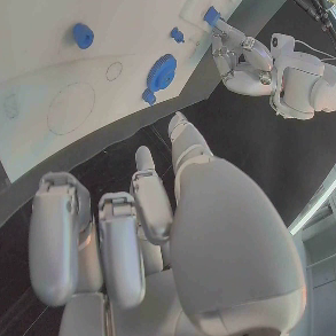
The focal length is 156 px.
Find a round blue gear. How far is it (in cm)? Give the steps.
Location: (162, 73)
Opposite edges: (150, 89), (174, 58)
Size in pixels = √((174 - 150)² + (89 - 58)²) = 39 px
Real size ≈ 5.8 cm
Distance = focal length × real size / size in pixels = 156 × 5.8 / 39 = 23.2 cm
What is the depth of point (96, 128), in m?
0.218
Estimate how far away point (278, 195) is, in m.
0.988
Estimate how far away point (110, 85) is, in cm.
17.7
